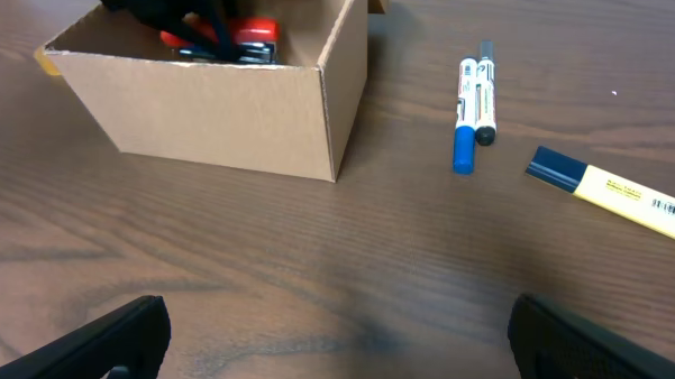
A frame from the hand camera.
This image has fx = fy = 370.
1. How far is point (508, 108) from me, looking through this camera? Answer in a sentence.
From the lens, point (508, 108) is about 313 mm away.
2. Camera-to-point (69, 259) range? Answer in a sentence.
From the look of it, point (69, 259) is 246 mm from the camera.
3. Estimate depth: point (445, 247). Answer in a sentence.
From where the picture was taken, point (445, 247) is about 235 mm away.
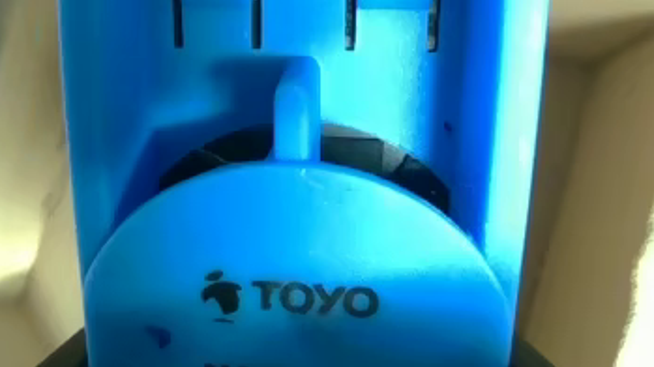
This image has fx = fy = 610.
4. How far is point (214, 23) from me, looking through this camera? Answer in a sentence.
From the lens, point (214, 23) is about 76 mm away.
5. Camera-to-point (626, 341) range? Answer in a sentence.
From the look of it, point (626, 341) is 190 mm from the camera.
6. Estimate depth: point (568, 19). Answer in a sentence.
From where the picture was taken, point (568, 19) is about 224 mm away.
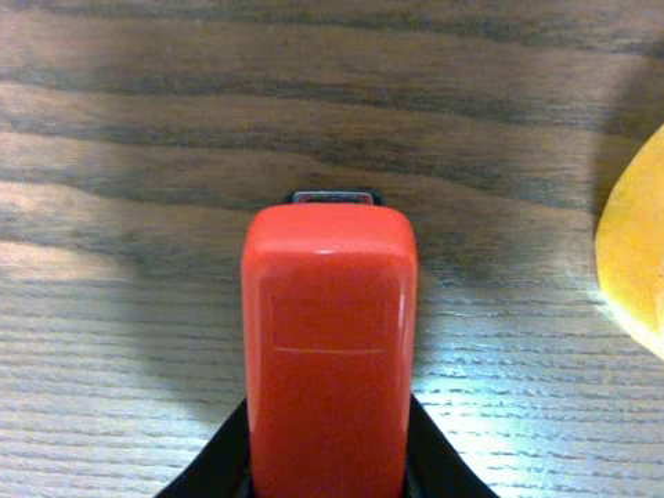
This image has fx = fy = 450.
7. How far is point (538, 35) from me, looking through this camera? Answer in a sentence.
From the lens, point (538, 35) is about 77 mm away.
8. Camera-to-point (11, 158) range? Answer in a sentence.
From the look of it, point (11, 158) is 86 mm from the camera.
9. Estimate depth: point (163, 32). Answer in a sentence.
From where the picture was taken, point (163, 32) is about 79 mm away.
